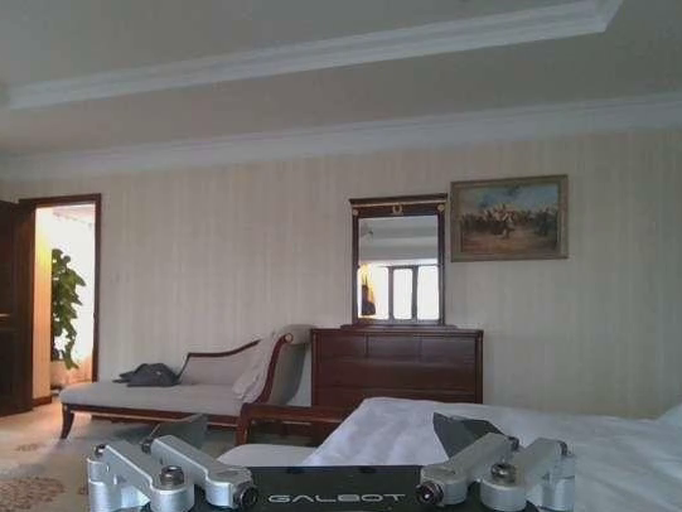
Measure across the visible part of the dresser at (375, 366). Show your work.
Real span ≈ 114.3 cm
Endpoints: (312, 366), (482, 366)
Span in the image = 482 − 312 = 170 px
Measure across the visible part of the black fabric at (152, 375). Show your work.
Real span ≈ 48.9 cm
Endpoints: (120, 375), (177, 375)
Span in the image = 177 − 120 = 57 px
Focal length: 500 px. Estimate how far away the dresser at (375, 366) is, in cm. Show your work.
Depth = focal length × real span / span in the image = 500 × 114.3 / 170 = 336.2 cm
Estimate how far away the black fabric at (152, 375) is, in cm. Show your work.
Depth = focal length × real span / span in the image = 500 × 48.9 / 57 = 428.9 cm
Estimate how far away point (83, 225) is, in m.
4.909
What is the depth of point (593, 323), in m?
3.485
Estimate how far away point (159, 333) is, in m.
4.356
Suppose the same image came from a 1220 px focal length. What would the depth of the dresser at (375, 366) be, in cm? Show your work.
Depth = focal length × real span / span in the image = 1220 × 114.3 / 170 = 820.3 cm
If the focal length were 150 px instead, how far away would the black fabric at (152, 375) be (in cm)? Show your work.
Depth = focal length × real span / span in the image = 150 × 48.9 / 57 = 128.7 cm
